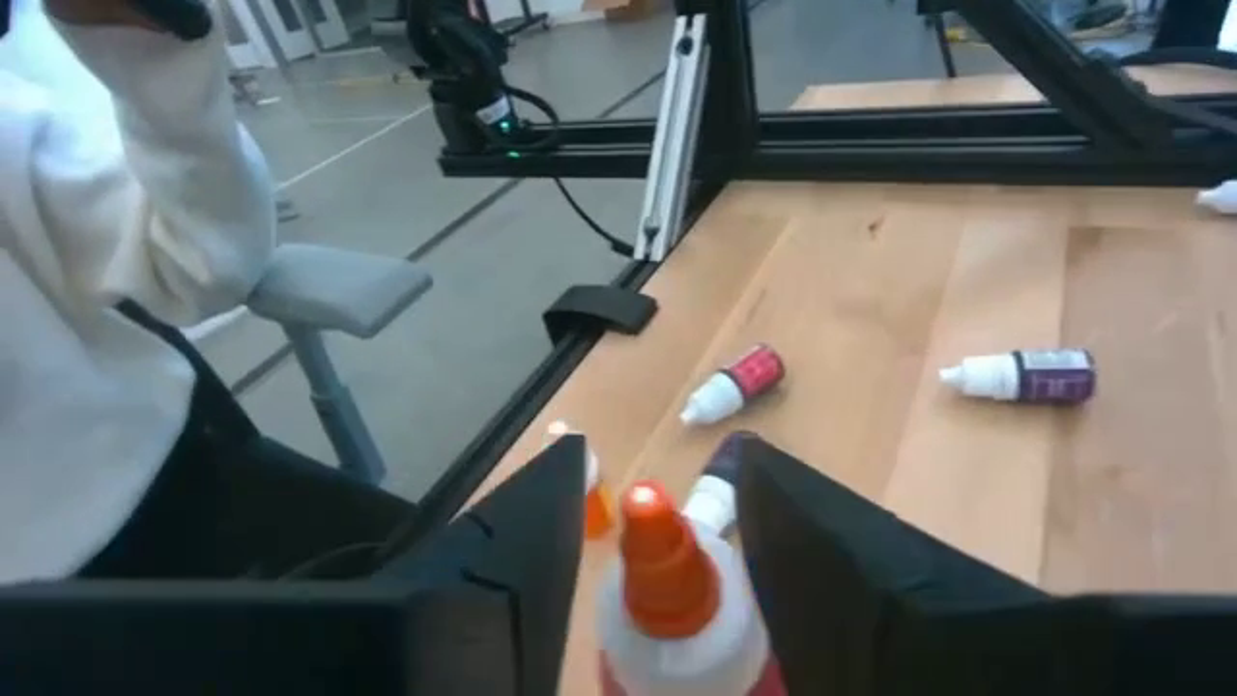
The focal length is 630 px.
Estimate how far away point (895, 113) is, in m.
0.416
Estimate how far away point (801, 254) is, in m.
0.346
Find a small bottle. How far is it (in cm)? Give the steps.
Pixel: (1025, 376)
Endpoints: (1017, 350), (1017, 399)
Size in the image = 399 - 350 = 49 px
True size ≈ 1.8 cm
Distance from the camera = focal length * true size / size in the image = 630 * 1.8 / 49 = 23.1 cm
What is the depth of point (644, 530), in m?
0.086
